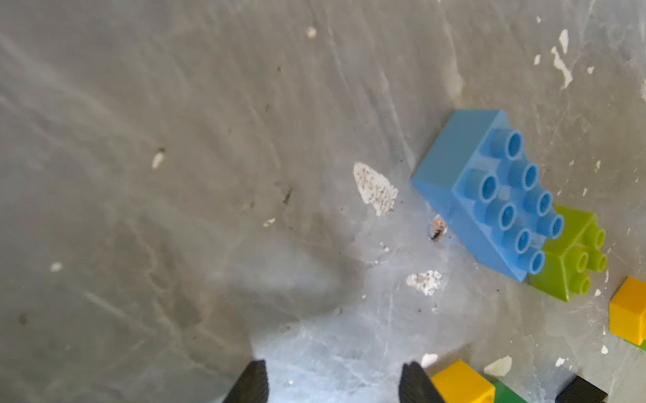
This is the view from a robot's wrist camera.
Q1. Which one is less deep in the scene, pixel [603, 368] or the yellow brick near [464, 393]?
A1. the yellow brick near [464, 393]

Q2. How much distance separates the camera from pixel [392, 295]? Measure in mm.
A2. 123 mm

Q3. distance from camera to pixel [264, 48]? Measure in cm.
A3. 8.2 cm

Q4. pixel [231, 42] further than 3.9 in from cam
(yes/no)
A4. no

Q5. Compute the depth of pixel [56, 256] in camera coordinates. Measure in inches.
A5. 2.7 in

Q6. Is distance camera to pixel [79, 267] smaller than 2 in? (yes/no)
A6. no

